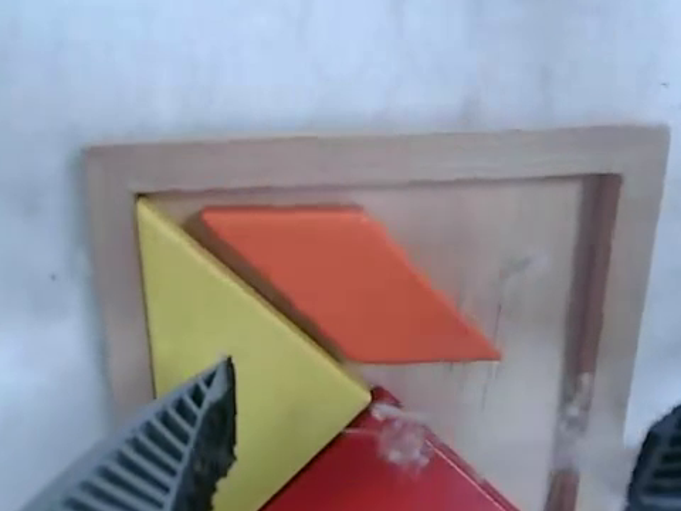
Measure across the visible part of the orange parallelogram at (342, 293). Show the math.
Actual size ≈ 2.8 cm
Opposite edges: (311, 331), (390, 236)
Apparent size = √((390 − 311)² + (331 − 236)²) = 124 px
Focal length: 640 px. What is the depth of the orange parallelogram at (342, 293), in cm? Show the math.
Depth = focal length × actual size / apparent size = 640 × 2.8 / 124 = 14.5 cm
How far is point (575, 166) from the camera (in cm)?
14.1
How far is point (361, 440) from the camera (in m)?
0.152
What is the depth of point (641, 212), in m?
0.145
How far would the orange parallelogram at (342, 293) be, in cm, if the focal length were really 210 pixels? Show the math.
Depth = focal length × actual size / apparent size = 210 × 2.8 / 124 = 4.7 cm
